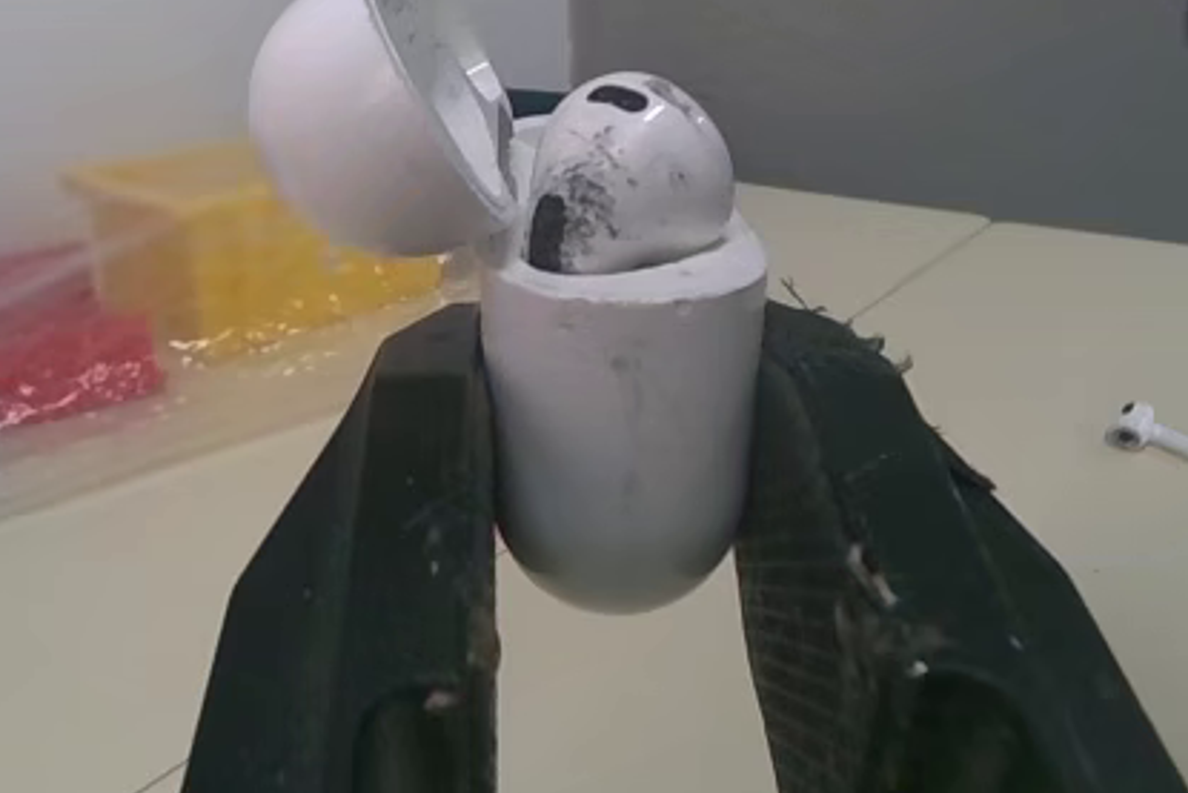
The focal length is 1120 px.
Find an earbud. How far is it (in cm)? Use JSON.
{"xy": [631, 170], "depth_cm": 7.5}
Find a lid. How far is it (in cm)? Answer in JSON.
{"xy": [382, 113], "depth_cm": 7.0}
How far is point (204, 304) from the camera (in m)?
0.503
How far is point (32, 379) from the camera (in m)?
0.451
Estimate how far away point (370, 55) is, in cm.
7.0
